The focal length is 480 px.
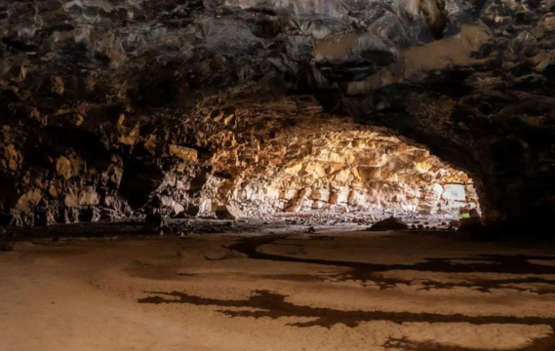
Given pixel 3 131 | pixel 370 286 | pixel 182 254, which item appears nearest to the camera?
pixel 370 286

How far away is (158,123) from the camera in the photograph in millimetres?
12759

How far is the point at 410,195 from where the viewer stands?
88.9ft

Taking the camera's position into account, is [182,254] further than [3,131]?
No

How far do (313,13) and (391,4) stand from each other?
1.21m

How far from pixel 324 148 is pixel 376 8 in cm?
1052

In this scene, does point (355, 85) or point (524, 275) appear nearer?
point (524, 275)

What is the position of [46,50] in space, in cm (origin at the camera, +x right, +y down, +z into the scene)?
(-398, -216, 834)

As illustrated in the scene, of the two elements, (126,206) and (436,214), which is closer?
(126,206)

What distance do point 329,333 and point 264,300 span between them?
1.13 m

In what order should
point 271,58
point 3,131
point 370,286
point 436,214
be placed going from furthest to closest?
point 436,214, point 3,131, point 271,58, point 370,286

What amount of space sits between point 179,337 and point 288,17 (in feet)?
18.9

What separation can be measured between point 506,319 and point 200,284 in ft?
10.1

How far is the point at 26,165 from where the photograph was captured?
12.0 metres

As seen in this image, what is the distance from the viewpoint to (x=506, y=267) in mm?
6596

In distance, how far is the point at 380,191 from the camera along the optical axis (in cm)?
2639

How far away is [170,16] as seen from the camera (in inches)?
304

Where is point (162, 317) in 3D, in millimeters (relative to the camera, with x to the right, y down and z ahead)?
(-958, 1183, 3999)

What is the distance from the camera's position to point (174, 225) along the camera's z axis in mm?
13324

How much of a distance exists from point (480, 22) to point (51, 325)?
23.7 ft

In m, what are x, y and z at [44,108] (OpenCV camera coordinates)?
(-5.19, -1.49, 10.76)

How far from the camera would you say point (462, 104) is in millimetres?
9648

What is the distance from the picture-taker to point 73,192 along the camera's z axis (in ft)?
44.0
